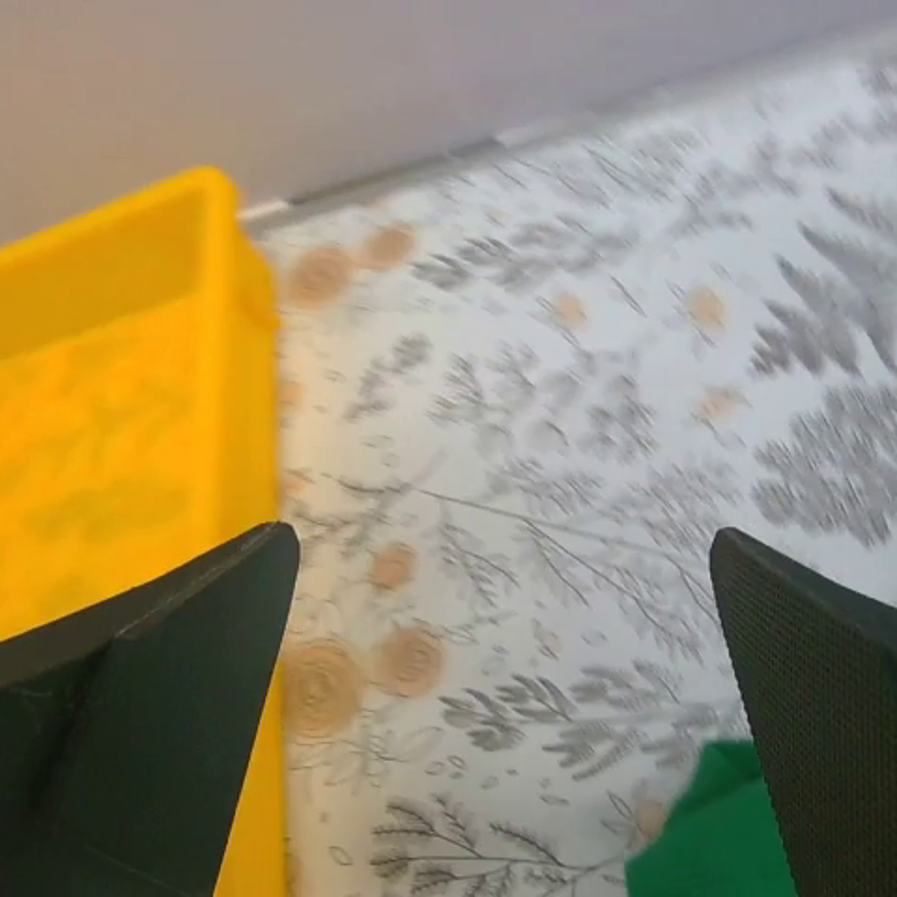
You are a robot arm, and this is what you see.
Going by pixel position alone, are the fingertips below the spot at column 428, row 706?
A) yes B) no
B
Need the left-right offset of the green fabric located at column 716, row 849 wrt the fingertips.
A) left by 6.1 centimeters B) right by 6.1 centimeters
B
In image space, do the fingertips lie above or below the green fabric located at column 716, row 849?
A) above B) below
A
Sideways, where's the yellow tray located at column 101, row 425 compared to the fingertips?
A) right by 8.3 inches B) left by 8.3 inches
B
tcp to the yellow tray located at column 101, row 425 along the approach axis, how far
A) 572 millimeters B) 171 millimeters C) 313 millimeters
B
